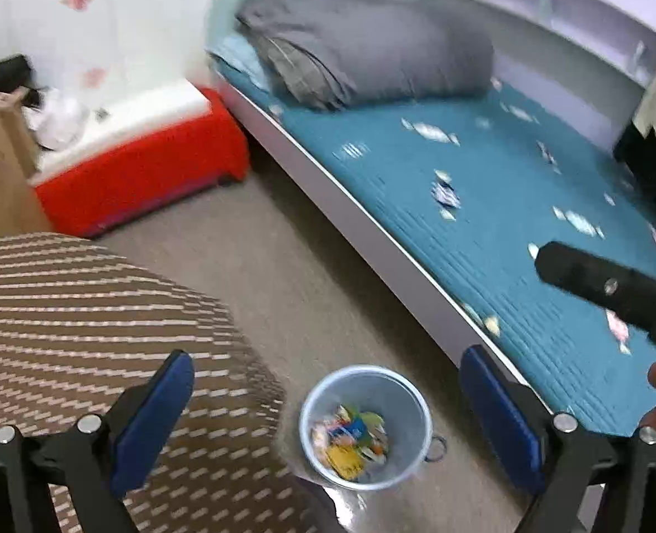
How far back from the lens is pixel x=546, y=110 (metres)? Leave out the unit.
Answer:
1.220
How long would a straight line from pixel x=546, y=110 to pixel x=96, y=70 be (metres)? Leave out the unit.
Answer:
1.929
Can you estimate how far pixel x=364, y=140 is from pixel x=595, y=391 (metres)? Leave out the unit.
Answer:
0.805
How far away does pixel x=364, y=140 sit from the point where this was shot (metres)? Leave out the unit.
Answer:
0.862
